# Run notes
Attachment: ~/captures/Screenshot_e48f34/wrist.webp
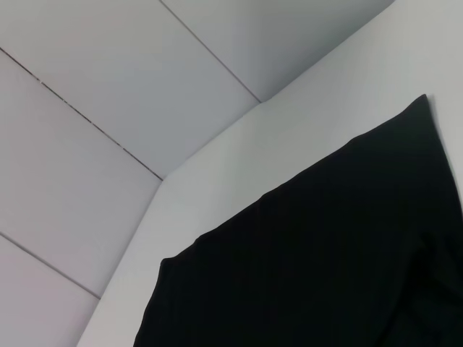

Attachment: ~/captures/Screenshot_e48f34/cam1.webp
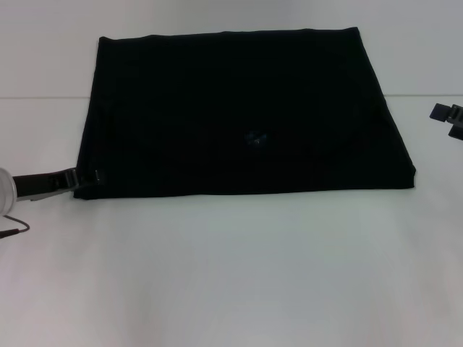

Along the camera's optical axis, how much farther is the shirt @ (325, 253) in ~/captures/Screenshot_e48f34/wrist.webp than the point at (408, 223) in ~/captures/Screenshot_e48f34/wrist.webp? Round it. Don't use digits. six centimetres
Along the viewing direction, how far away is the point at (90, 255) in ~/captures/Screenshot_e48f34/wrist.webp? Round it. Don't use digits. one hundred centimetres
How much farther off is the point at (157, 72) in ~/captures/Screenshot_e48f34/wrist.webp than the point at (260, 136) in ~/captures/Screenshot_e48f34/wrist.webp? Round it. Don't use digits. fourteen centimetres
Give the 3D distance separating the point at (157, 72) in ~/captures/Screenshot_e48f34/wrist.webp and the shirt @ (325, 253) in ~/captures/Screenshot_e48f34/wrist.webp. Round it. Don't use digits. seventy centimetres
